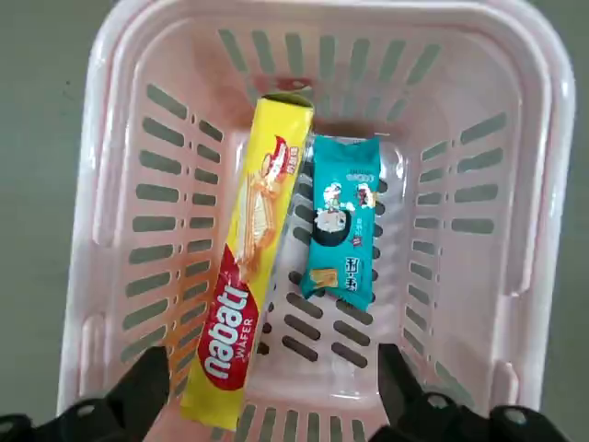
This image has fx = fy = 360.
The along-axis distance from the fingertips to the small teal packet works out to 10.9 cm.
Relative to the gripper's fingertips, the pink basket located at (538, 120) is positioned 10.6 cm right, 9.7 cm up and 0.3 cm back.
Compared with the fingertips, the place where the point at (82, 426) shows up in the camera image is lower.
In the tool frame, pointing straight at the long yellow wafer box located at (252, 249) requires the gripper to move up.
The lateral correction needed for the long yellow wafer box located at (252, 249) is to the left.
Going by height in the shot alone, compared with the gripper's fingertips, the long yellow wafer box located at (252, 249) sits higher.
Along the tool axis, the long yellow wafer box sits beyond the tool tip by 5.1 cm.
